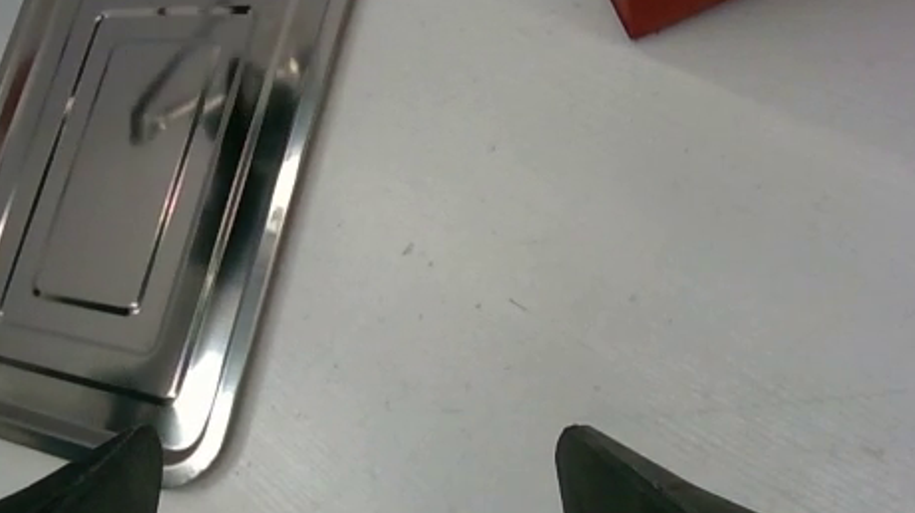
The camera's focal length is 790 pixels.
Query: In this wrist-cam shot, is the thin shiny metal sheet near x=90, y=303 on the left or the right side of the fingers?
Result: Easy: left.
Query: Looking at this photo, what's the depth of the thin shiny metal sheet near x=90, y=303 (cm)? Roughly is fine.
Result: The camera is 46cm from the thin shiny metal sheet near x=90, y=303.
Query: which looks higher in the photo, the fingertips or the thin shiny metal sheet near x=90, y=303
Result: In the photo, the thin shiny metal sheet near x=90, y=303 appears higher than the fingertips.
